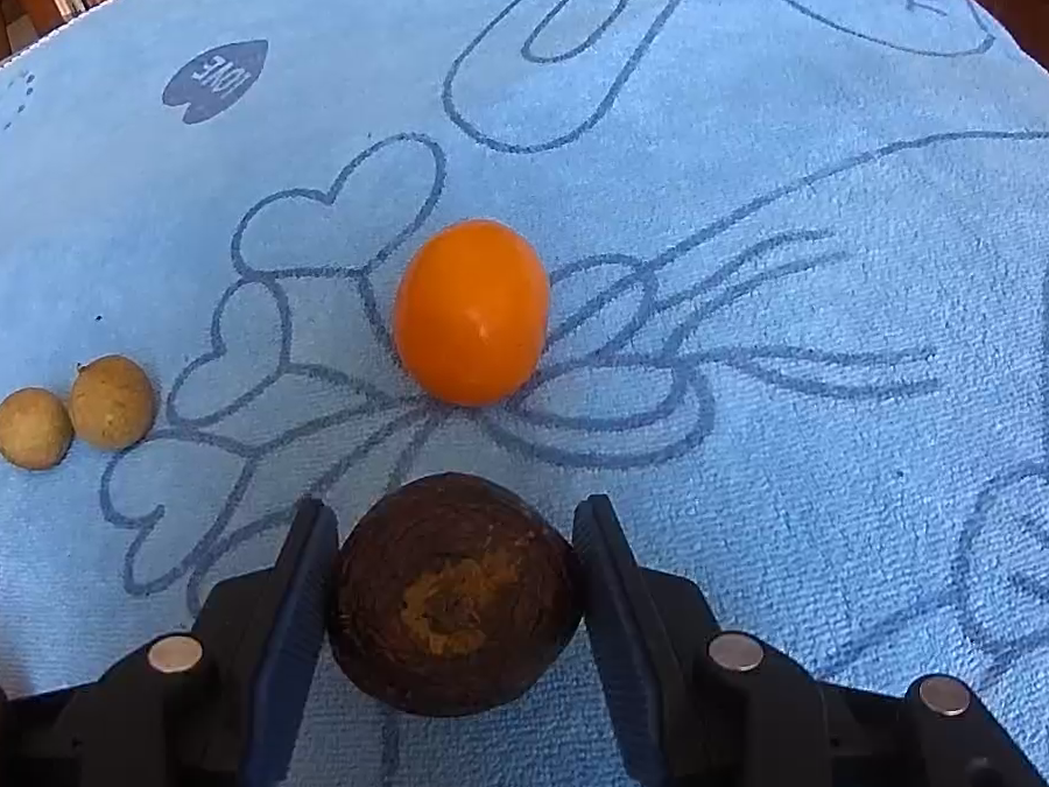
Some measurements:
[request] Someone says the small orange fruit located at 471,297 is farther from the camera than the dark brown fruit located at 451,582. Are they right?
[reply] yes
[request] Suppose a depth sensor's output is colored so far things are bright and near things are dark. Which of the dark brown fruit located at 451,582 or the small orange fruit located at 471,297 shows up darker?
[reply] the dark brown fruit
[request] Does a band rising from the image's bottom edge touch the dark brown fruit located at 451,582 before it touches the small orange fruit located at 471,297?
[reply] yes
